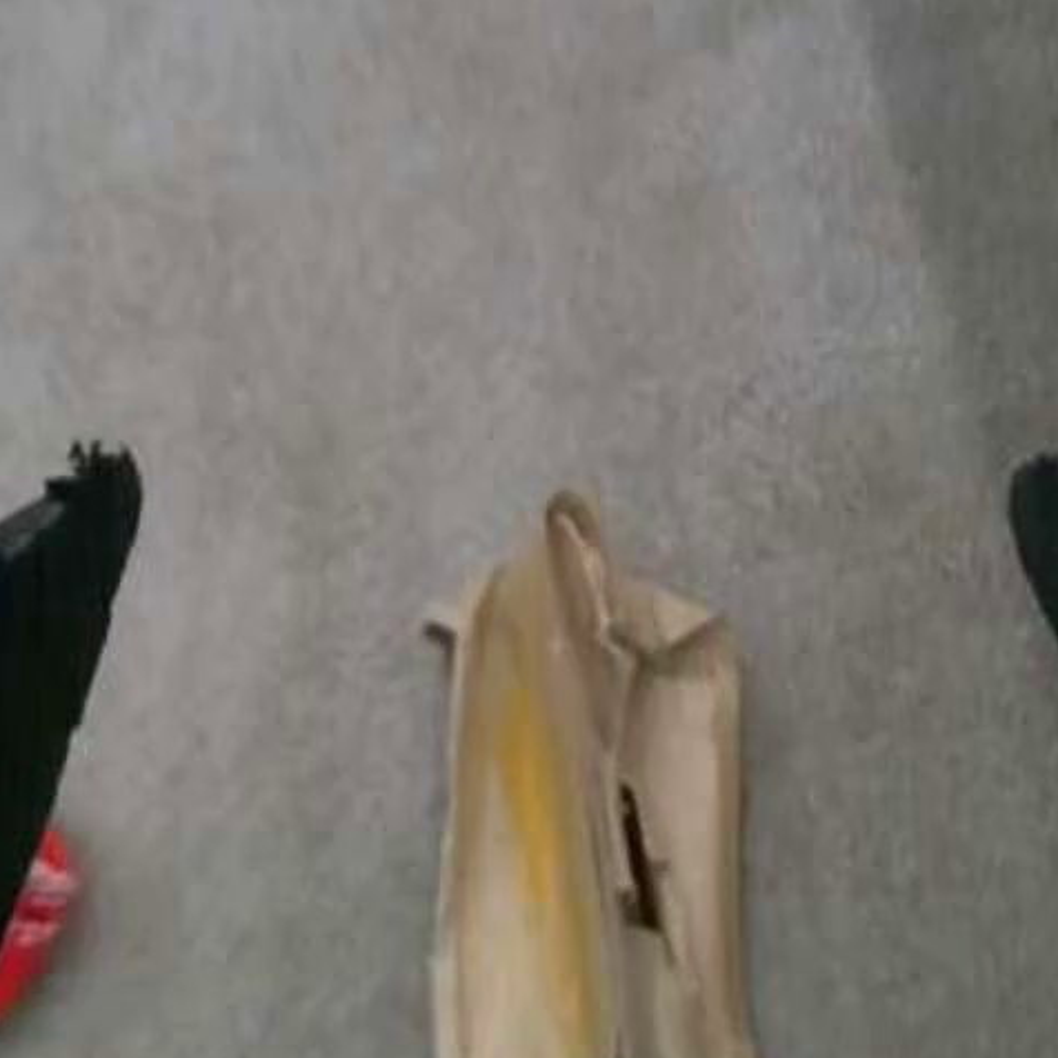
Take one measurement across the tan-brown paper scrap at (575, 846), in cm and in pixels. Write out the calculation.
True size ≈ 8.2 cm
Edge pixels: (441, 851), (741, 842)
Size in the image = sqrt((741 - 441)^2 + (851 - 842)^2) = 300 px
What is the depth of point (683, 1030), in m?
0.261
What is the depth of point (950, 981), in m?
0.284
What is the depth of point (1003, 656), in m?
0.316
